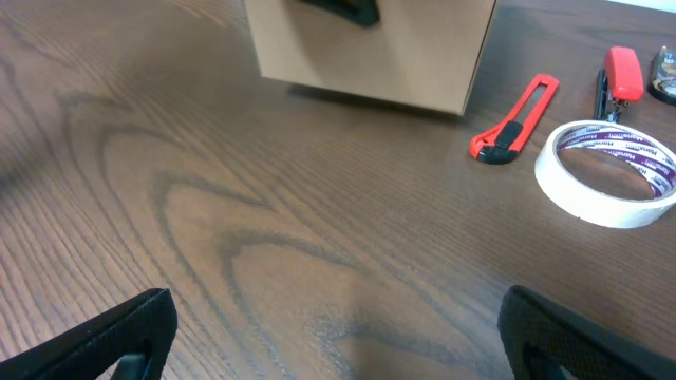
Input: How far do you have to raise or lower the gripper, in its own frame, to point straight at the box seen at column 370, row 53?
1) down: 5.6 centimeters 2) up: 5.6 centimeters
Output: 2)
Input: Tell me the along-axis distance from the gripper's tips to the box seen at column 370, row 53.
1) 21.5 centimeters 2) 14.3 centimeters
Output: 1)
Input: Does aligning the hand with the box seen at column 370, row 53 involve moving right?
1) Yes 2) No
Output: 1)
